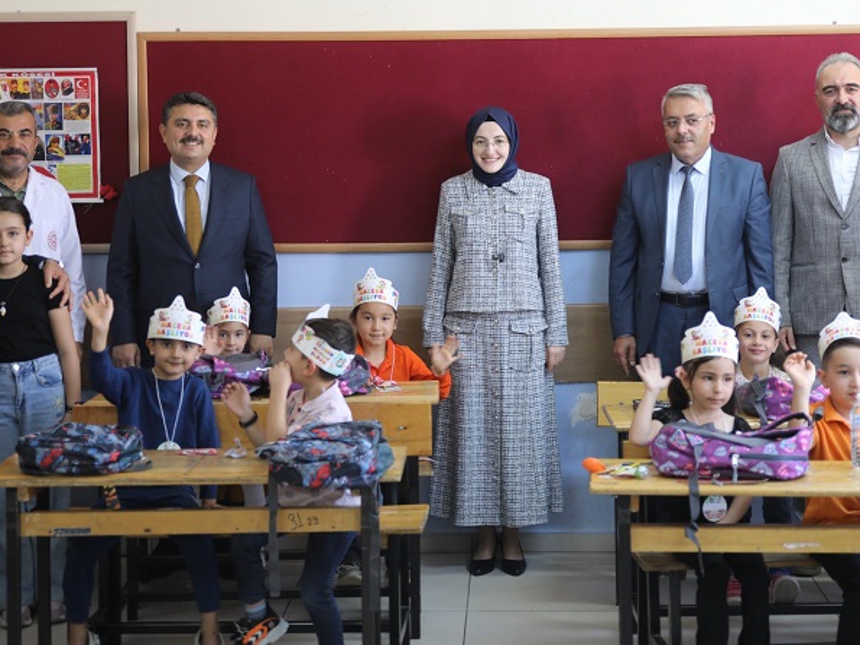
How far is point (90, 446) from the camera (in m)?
3.295
